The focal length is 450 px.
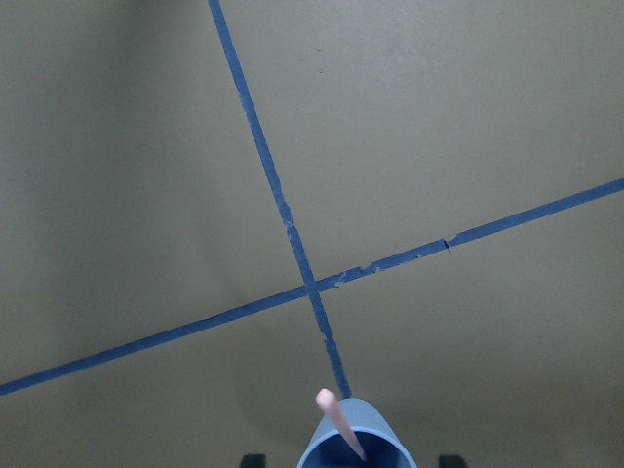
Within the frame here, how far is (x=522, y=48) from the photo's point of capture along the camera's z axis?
0.409m

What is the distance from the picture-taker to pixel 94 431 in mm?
414

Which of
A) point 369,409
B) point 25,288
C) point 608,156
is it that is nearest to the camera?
point 369,409

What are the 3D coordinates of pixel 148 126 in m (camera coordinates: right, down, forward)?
(-0.156, -0.101, 0.427)

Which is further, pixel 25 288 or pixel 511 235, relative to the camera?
pixel 25 288

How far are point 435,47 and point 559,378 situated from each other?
1.032ft

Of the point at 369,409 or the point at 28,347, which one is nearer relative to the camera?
the point at 369,409

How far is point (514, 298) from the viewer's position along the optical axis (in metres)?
0.396

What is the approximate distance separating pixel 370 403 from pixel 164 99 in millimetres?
337

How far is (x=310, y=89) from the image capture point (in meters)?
0.419

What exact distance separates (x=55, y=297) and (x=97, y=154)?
0.141 meters

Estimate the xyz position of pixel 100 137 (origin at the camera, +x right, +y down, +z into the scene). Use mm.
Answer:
(-202, -90, 429)

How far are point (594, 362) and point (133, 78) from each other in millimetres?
491

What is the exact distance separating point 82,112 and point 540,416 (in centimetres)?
50.2

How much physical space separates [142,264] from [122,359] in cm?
8.9

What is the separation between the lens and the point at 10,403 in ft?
1.378

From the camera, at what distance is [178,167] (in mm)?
423

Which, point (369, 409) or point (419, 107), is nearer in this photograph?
point (369, 409)

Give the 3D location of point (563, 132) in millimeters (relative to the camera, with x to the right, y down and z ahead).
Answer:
(223, -90, 402)

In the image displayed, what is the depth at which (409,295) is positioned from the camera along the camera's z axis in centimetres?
40.2

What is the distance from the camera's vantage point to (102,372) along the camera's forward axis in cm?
41.6

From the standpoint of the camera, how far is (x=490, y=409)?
0.392m

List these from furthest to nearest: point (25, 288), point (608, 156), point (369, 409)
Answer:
1. point (25, 288)
2. point (608, 156)
3. point (369, 409)
